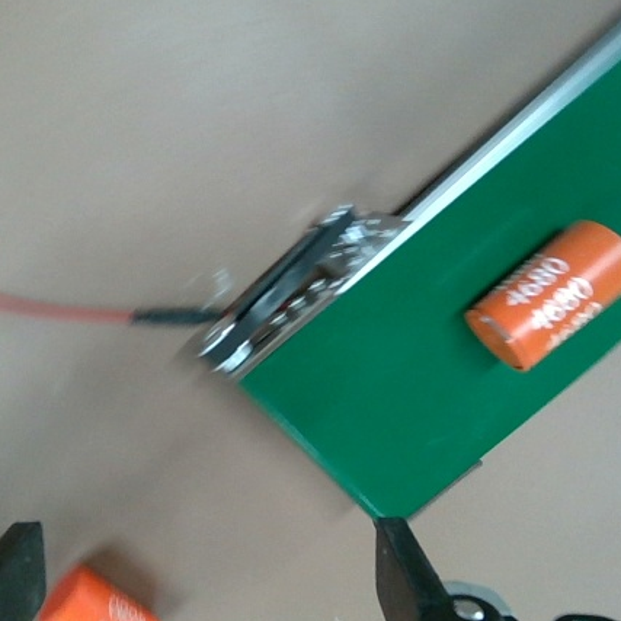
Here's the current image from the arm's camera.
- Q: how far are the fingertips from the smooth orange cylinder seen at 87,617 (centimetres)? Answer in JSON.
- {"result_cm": 29.0}
